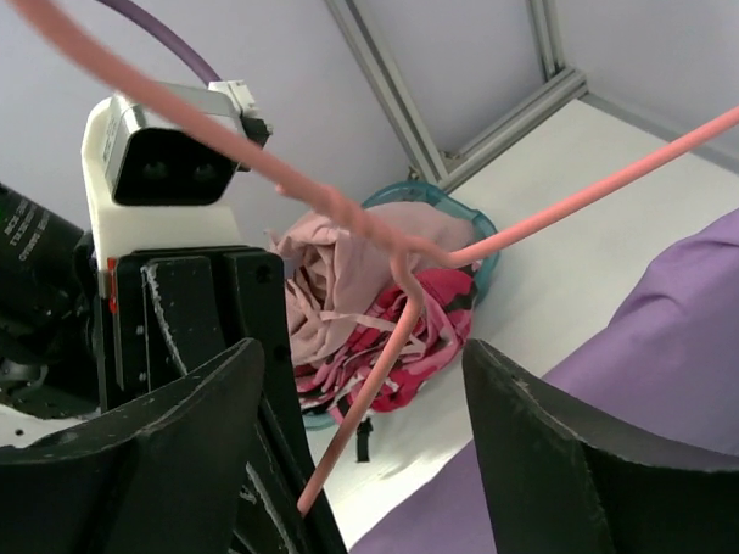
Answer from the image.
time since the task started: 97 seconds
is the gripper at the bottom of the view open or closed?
it's open, with a clear gap between its two black fingers.
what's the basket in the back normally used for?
it's normally used for holding or carrying things like laundry.
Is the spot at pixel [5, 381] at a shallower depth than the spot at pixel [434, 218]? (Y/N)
Y.
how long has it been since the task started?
it's been 97 seconds since the task started.
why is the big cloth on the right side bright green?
it isn't green, the big cloth on the right is purple.
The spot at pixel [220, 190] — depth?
19.8 centimetres.
